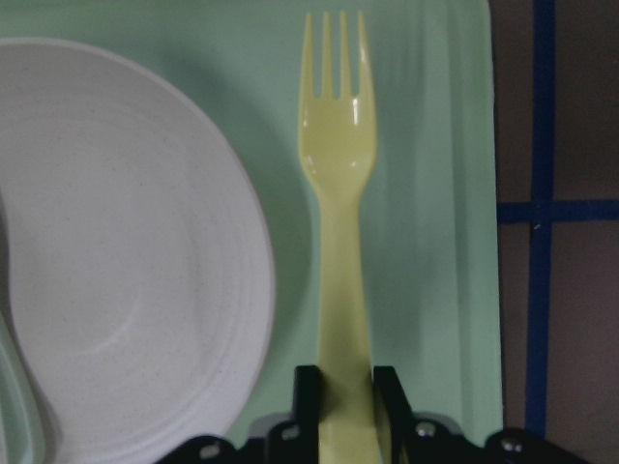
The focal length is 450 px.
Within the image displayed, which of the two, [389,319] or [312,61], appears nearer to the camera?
[312,61]

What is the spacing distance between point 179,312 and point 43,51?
12.2cm

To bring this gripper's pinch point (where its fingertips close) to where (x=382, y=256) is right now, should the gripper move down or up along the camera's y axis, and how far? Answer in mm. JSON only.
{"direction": "up", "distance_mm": 47}

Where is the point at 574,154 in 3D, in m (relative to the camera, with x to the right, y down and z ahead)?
(0.121, -0.037, 0.206)

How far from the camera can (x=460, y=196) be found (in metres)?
0.201

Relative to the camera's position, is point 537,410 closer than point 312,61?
No

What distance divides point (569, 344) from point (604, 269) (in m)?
0.039

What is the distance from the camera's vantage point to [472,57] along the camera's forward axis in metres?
0.200

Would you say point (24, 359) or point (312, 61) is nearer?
point (312, 61)

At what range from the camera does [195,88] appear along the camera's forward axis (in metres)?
0.201

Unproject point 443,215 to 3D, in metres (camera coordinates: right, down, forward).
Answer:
(0.060, -0.008, 0.204)

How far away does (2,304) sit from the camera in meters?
0.207

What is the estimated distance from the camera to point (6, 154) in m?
0.201

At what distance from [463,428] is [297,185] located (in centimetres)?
13.9

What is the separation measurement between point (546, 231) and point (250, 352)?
0.147 meters

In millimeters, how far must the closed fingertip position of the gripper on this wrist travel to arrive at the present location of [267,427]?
57

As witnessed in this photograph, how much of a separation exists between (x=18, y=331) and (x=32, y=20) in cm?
14.1

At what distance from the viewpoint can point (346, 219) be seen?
16.5 cm

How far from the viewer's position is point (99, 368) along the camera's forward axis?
0.209 metres

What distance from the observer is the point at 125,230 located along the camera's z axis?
20.4 centimetres

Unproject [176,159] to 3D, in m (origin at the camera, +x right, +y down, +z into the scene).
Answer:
(-0.060, -0.033, 0.201)

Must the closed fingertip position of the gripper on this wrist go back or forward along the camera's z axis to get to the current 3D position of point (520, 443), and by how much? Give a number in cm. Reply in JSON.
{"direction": "back", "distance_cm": 5.7}

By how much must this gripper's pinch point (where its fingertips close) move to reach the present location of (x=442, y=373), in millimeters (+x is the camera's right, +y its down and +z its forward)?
(49, 8, 50)

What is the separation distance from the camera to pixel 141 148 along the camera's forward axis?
0.201m

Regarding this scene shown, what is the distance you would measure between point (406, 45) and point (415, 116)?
31 mm
